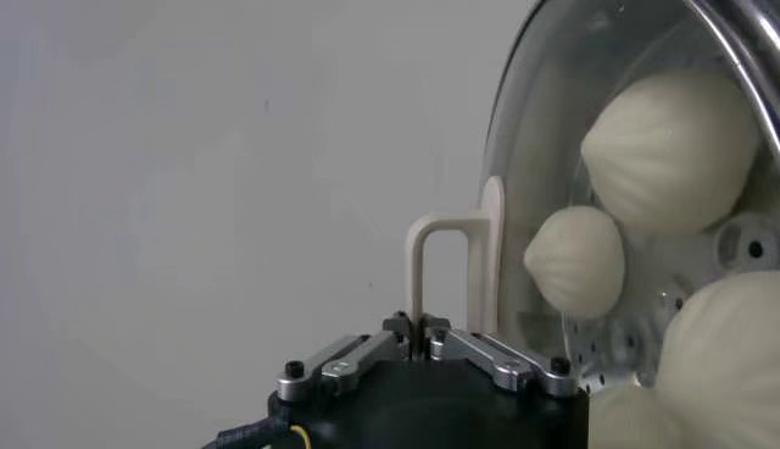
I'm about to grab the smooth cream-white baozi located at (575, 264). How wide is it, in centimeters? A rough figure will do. Around 6 centimeters
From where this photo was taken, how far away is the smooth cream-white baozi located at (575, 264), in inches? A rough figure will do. Around 10 inches
